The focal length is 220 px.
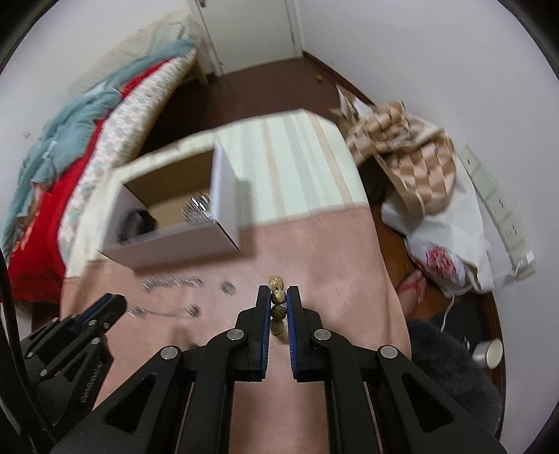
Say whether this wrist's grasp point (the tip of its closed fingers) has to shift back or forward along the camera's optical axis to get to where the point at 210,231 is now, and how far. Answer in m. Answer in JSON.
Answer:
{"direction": "forward", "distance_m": 0.078}

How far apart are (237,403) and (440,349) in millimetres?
249

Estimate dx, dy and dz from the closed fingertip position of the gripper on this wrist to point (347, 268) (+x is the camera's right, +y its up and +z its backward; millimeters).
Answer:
(74, 3, -93)

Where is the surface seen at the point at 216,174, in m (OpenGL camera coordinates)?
(-0.066, 0.068, -0.219)

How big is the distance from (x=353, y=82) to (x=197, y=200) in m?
1.384

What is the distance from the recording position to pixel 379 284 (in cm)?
20.8

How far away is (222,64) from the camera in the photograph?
1639 millimetres

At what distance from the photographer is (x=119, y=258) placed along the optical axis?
232 millimetres

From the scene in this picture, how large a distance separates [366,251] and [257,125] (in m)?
0.295

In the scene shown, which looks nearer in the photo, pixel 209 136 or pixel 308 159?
pixel 308 159

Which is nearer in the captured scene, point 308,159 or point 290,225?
point 290,225

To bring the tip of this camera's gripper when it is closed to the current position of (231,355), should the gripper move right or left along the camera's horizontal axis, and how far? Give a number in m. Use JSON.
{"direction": "left", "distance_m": 0.017}

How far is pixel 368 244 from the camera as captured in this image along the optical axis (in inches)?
9.07

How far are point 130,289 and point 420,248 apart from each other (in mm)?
696

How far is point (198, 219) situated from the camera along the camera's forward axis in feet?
0.926

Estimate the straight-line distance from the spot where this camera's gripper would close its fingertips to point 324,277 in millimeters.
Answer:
105

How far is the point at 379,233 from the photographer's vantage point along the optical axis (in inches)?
27.45

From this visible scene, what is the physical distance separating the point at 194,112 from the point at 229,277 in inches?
64.56

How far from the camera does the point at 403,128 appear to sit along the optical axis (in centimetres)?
53.2

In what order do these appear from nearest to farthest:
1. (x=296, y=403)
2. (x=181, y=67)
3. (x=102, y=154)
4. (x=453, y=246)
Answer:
(x=296, y=403) < (x=453, y=246) < (x=102, y=154) < (x=181, y=67)

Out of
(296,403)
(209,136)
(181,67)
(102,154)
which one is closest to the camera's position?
(296,403)

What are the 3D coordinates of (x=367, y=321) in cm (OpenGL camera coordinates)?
(9.0, -8.5, -19.2)

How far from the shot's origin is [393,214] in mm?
636

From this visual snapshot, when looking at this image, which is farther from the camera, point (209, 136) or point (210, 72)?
point (210, 72)

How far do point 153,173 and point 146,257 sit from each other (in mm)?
123

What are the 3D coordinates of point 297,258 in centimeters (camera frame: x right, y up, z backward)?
(2.2, -2.3, -23.7)

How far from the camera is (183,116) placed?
1.392 meters
